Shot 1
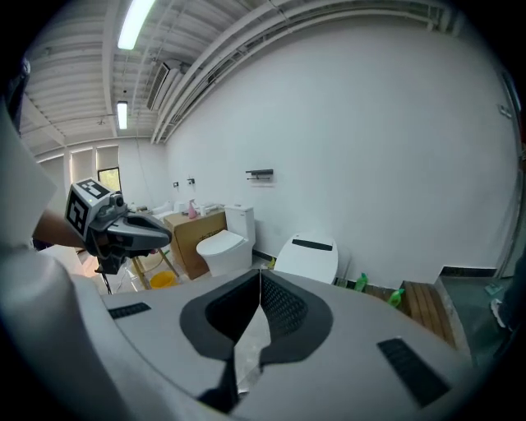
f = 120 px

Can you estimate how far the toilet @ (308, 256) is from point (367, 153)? ~85.4 cm
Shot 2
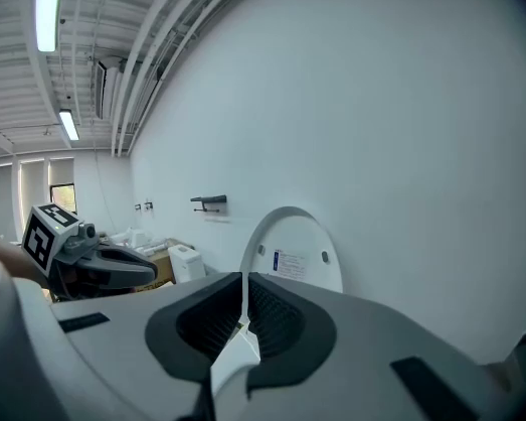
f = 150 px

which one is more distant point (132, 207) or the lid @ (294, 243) point (132, 207)
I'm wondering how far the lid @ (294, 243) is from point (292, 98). ~61.5 cm
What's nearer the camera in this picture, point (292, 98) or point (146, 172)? point (292, 98)
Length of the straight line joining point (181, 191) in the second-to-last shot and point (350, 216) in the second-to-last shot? ~353.2 cm
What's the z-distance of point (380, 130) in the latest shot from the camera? ~40.7 cm
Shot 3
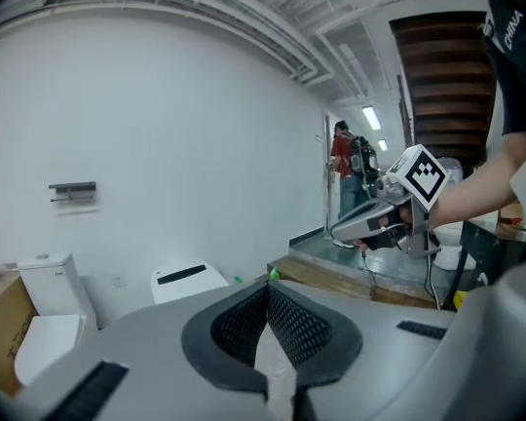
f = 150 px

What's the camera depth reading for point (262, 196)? ~142.0 cm
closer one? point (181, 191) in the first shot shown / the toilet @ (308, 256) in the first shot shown the toilet @ (308, 256) in the first shot shown
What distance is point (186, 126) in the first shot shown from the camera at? ~219.6 cm
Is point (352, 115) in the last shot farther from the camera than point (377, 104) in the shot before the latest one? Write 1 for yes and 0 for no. 1
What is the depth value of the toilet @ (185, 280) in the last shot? ~76.5 cm
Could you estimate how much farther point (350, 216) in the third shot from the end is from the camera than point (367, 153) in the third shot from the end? ~17.3 cm
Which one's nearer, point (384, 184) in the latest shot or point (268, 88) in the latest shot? point (384, 184) in the latest shot
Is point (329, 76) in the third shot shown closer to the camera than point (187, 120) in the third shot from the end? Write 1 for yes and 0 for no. 1
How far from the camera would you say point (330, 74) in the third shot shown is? ~135.7 cm
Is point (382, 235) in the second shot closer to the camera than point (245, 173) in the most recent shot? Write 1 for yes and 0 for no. 1
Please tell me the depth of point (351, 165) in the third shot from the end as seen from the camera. ~78.3 cm
